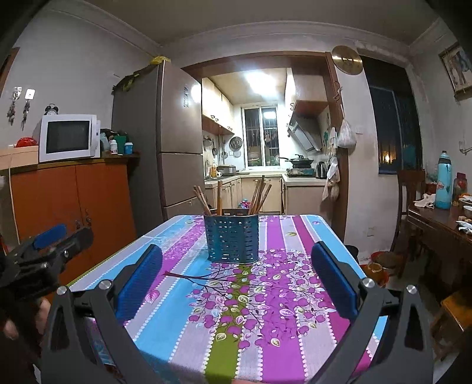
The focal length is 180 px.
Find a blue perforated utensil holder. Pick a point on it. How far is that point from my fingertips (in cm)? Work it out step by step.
Where the fingertips would meet: at (238, 245), depth ≈ 12.9 cm
Blue perforated utensil holder: at (233, 232), depth ≈ 45.6 cm
Ahead = object depth − fingertip depth = 45.6 − 12.9 = 32.7 cm
Right of the fingertips ≈ -1.0 cm
Down from the fingertips ≈ 5.8 cm
Distance = √(ahead² + right² + down²) = √(32.7² + (-1.0)² + 5.8²) = 33.2 cm
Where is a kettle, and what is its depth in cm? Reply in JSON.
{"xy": [320, 169], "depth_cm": 199.2}
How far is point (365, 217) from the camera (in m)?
1.422
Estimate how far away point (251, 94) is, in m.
3.047
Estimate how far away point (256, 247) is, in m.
0.477
